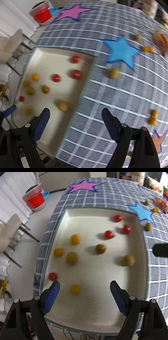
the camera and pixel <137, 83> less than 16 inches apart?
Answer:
Yes.
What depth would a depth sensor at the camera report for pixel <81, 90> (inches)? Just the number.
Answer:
7.4
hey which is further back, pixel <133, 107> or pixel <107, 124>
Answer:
pixel <133, 107>
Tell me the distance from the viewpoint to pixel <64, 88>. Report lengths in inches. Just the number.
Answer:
7.8
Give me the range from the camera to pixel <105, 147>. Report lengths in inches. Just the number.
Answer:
6.0
